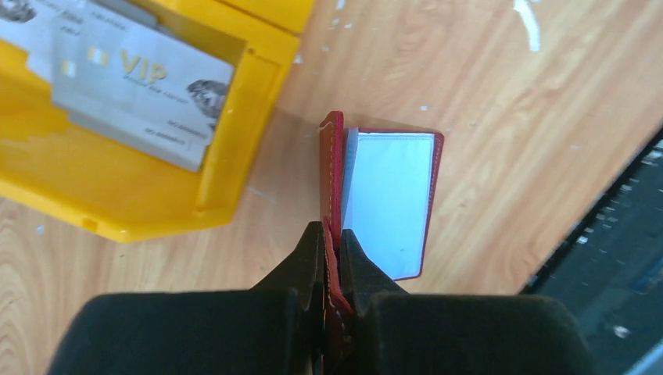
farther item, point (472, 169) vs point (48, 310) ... Point (48, 310)
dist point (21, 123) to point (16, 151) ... 2.8 cm
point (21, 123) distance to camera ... 18.8 cm
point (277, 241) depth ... 25.1 cm
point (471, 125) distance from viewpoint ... 21.3 cm
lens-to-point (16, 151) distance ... 17.1 cm
